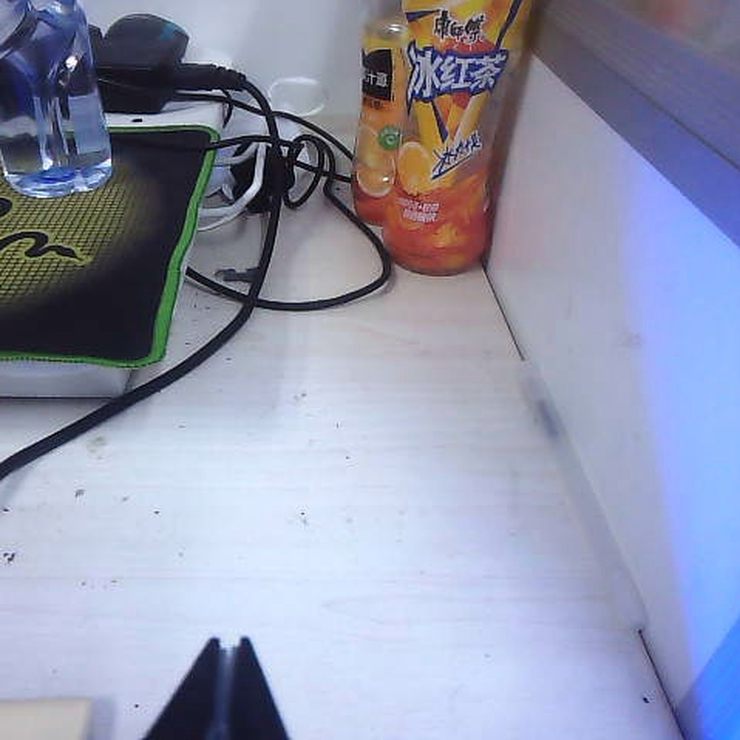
Operator: Is the bottle @ (31, 40) beyond where the jaws end up after a 7 inches advance along their pointing direction? Write 1 for yes and 0 for no.
Robot: 1
Operator: the move, not forward, that aims the claw at the bottle @ (31, 40)?
Robot: Aiming the tool tip at the bottle @ (31, 40) without moving forward requires 4.7 inches to the left and 1.5 inches up.
